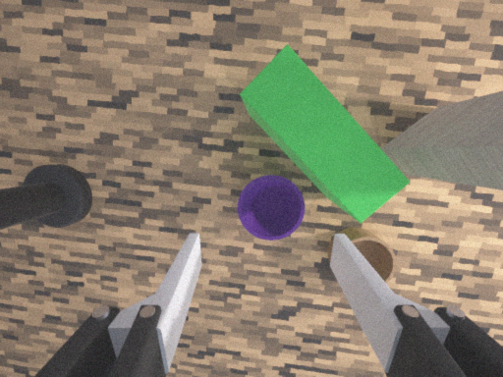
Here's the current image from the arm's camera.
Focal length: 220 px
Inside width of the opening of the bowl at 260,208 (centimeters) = 7.3
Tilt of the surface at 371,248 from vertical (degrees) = 90
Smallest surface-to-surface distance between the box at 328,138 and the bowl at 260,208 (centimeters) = 1.9
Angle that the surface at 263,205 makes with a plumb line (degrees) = 90
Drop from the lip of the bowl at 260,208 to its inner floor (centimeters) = 3.2
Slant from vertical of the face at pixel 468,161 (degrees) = 0
